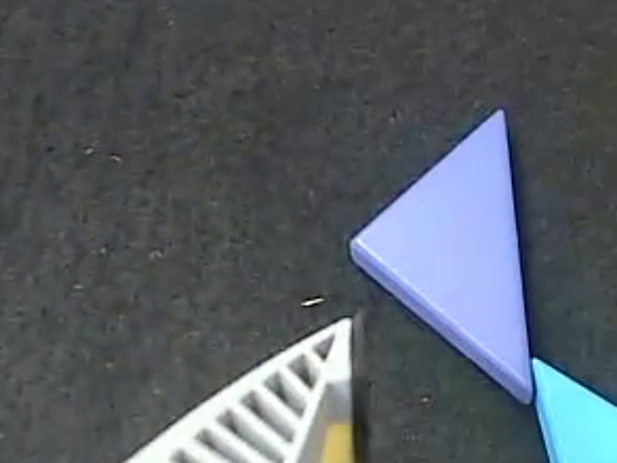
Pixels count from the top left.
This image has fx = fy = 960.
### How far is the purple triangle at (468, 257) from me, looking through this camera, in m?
The purple triangle at (468, 257) is at a depth of 0.19 metres.

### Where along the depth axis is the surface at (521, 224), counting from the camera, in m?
The camera sees the surface at (521, 224) at a depth of 0.20 metres.

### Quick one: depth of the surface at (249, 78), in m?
Measured from the camera, the surface at (249, 78) is 0.23 metres away.

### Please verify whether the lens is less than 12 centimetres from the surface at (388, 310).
No.

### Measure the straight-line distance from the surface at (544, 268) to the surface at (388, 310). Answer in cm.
Straight-line distance, the surface at (544, 268) to the surface at (388, 310): 3 centimetres.

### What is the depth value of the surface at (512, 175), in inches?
The estimated depth of the surface at (512, 175) from the camera is 8 inches.

